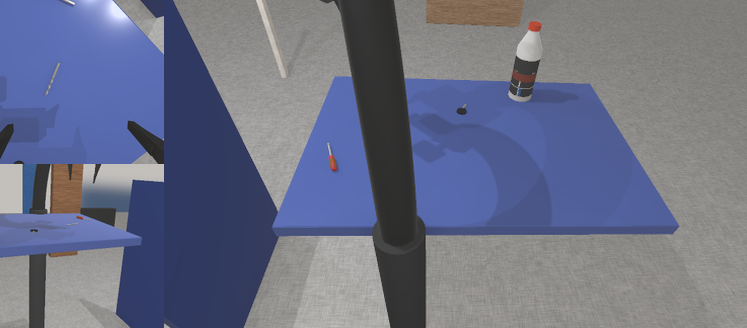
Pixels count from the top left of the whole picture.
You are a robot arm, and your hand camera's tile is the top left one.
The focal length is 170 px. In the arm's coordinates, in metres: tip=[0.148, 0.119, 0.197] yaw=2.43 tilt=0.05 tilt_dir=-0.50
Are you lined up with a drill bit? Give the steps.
Drill bit: at (53, 77)
Spot straight below the gripper: (67, 79)
Offset right in the picture ≈ -0.026 m
Offset up in the picture ≈ 0.005 m
Picture right, in the arm's axes = (cos(yaw), sin(yaw)) = (cos(2.43), sin(2.43)) = (-0.757, 0.653)
Picture up, in the arm's axes = (-sin(yaw), cos(yaw)) = (-0.653, -0.757)
Move = offset right × picture right + offset up × picture up = -0.026 × (-0.757, 0.653) + 0.005 × (-0.653, -0.757) = (0.016, -0.021) m
New position = tip + move = (0.148, 0.119) + (0.016, -0.021) = (0.164, 0.098) m
Distance to move = √(0.016² + (-0.021)²) = 0.026 m
Lined up (within 0.02 m)? 0.026 ≥ 0.02, so no
